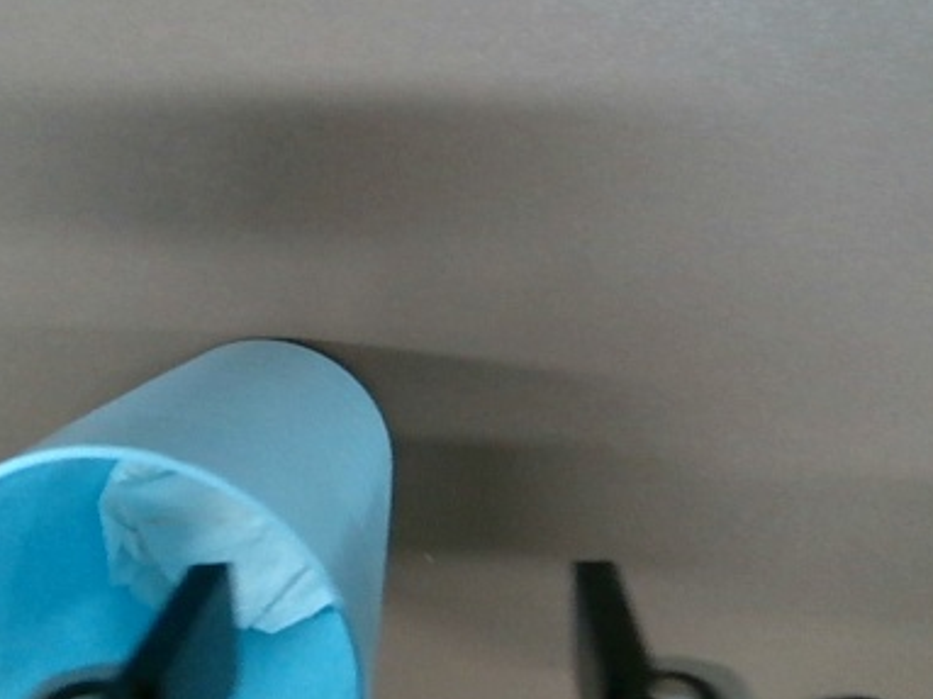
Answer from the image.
Your fingertips get to the blue cup if you move the hand 0.076 m to the left, 0.007 m down and 0.014 m forward.
